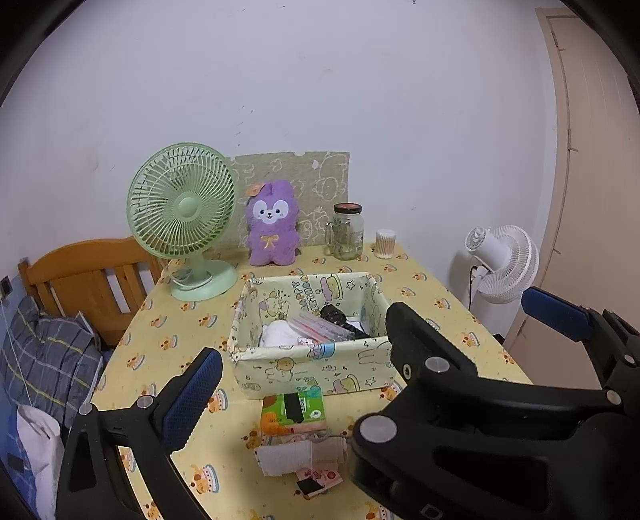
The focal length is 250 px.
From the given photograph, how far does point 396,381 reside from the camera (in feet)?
1.028

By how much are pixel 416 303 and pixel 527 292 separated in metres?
0.358

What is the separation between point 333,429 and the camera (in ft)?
0.829

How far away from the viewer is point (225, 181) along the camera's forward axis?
0.403 meters

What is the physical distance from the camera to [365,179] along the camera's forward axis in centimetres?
66.7

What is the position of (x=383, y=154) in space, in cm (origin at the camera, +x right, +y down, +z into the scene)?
(17.6, -36.5, 63.8)

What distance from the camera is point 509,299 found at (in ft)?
2.105

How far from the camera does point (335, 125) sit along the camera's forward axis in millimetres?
577

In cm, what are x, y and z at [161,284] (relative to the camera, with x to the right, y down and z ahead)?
(-41.5, 1.3, 53.6)

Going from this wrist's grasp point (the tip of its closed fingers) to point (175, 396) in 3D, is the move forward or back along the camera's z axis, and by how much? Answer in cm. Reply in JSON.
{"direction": "back", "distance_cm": 5.9}

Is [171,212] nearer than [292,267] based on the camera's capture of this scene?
Yes

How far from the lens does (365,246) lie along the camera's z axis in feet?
2.398

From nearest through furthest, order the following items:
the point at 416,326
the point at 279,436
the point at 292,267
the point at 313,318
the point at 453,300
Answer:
the point at 416,326, the point at 279,436, the point at 313,318, the point at 453,300, the point at 292,267

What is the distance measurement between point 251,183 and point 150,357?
0.499 meters

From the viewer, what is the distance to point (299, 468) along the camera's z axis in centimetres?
19.7

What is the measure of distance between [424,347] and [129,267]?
0.855 metres

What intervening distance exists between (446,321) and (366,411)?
0.805 feet

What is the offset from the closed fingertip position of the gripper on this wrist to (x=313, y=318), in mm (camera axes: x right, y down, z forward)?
(-13, 21, 215)

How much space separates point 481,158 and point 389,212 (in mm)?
438

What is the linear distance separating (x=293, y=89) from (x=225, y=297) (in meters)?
0.559

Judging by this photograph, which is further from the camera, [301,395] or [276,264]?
[276,264]

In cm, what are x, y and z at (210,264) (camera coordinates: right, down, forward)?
(-28.8, -3.9, 58.5)

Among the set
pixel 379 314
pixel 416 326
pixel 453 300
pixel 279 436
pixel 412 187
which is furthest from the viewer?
pixel 412 187

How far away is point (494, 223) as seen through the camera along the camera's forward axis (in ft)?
2.693

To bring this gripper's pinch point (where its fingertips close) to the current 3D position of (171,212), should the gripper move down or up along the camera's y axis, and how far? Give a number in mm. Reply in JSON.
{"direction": "up", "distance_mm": 147}

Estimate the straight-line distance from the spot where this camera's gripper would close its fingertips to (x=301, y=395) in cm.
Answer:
17.1
